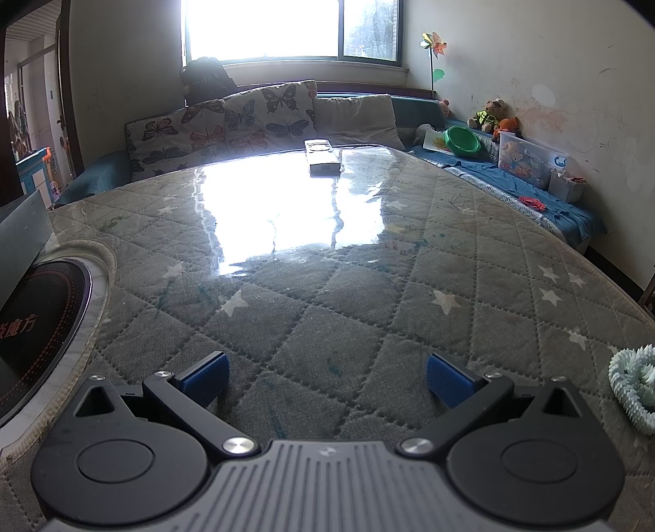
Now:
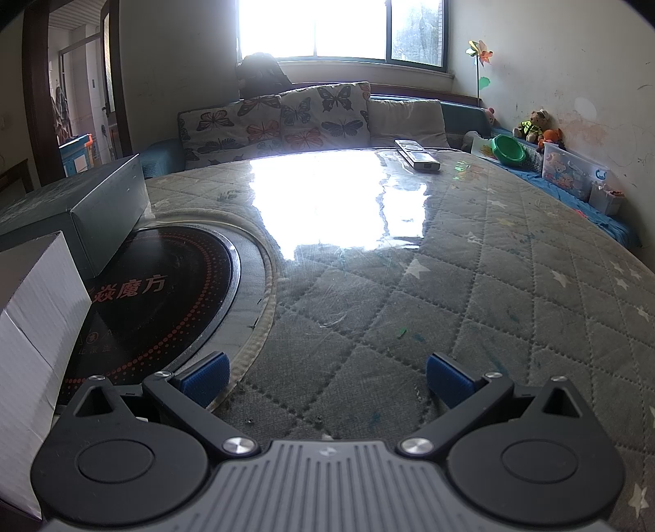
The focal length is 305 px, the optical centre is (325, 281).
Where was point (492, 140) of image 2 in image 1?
[445, 132]
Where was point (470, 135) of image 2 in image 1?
[423, 128]
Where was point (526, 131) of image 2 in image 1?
[482, 121]
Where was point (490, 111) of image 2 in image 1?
[445, 103]
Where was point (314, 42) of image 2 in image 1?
[264, 42]
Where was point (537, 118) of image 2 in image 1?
[492, 107]
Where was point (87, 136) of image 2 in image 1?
[45, 150]
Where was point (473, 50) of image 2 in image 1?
[427, 42]
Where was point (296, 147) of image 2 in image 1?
[240, 152]
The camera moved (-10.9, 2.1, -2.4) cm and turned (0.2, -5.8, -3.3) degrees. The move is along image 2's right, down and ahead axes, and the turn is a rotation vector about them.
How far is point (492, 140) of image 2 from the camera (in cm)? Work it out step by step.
Same point in image 1: (445, 132)
Lens distortion: too large to triangulate
Depth ≈ 172.6 cm
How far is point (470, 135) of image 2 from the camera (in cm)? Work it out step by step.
Same point in image 1: (423, 128)
Lens distortion: too large to triangulate
Depth ≈ 188.5 cm
